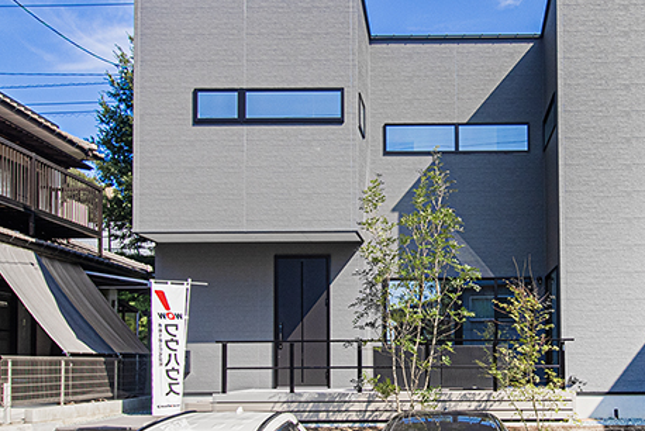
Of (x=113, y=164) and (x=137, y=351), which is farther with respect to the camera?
(x=113, y=164)

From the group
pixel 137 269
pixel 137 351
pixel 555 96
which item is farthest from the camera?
pixel 137 269

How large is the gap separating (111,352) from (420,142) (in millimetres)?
7115

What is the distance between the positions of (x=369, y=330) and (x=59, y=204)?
27.0 ft

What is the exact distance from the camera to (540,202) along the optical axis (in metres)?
16.1

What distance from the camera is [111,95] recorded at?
26.4 metres

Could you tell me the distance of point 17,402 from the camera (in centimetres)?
1274

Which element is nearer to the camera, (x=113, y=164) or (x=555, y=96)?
(x=555, y=96)

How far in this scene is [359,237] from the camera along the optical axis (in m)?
14.8

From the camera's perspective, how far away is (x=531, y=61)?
16640 millimetres

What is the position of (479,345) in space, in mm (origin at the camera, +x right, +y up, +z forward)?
(2672, -2209, 13790)

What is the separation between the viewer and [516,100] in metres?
16.5

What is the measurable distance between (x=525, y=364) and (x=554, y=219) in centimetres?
393

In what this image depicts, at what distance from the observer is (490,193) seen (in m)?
16.2

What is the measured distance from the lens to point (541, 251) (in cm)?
1594

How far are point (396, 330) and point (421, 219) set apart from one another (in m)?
1.94

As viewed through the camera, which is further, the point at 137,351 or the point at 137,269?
the point at 137,269

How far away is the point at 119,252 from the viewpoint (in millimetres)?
29332

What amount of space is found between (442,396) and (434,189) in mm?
3982

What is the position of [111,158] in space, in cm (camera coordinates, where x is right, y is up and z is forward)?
(-618, 164, 2648)

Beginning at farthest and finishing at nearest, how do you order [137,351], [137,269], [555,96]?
[137,269], [137,351], [555,96]

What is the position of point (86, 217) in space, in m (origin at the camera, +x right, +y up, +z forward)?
(-5.42, -0.11, 20.64)

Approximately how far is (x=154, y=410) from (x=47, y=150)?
11268 millimetres
